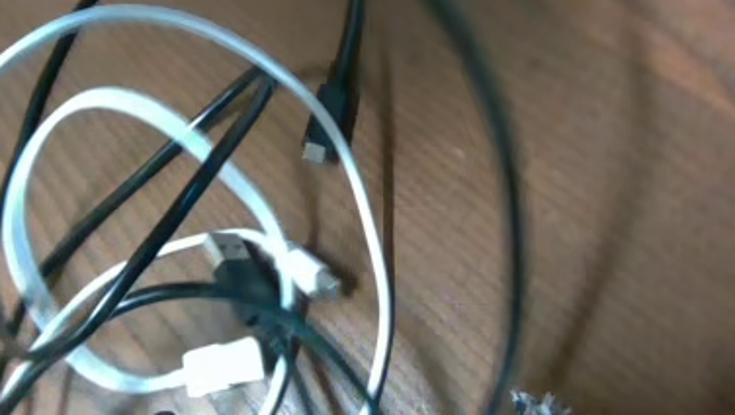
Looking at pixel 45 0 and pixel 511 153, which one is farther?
pixel 45 0

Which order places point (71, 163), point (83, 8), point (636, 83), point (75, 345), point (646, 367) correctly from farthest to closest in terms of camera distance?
1. point (83, 8)
2. point (71, 163)
3. point (75, 345)
4. point (636, 83)
5. point (646, 367)

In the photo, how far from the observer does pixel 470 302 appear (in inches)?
6.92

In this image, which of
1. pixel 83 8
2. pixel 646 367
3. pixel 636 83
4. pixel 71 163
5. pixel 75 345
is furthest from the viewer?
pixel 83 8

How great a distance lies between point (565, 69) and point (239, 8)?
0.12m

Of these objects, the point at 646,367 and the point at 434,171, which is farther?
the point at 434,171

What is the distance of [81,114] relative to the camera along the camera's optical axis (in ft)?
0.79

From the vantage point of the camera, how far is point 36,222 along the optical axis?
0.751 feet

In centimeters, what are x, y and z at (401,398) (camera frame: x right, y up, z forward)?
(0.9, -5.2, 17.1)

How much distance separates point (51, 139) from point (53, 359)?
0.283 ft

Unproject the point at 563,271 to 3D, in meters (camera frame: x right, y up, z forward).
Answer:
(0.052, -0.017, 0.172)

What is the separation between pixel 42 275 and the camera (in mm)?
220

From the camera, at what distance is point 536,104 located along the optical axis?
7.52 inches

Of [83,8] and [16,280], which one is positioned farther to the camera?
[83,8]

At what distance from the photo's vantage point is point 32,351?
0.21 meters

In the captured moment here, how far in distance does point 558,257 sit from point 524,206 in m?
0.02

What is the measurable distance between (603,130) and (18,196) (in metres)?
0.21

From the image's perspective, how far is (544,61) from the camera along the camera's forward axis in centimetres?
19.5

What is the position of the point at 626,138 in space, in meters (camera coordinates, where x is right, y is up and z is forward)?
(0.071, 0.019, 0.180)

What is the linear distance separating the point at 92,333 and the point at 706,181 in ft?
0.62

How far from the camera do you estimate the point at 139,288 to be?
0.677 feet

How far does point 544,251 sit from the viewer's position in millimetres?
175
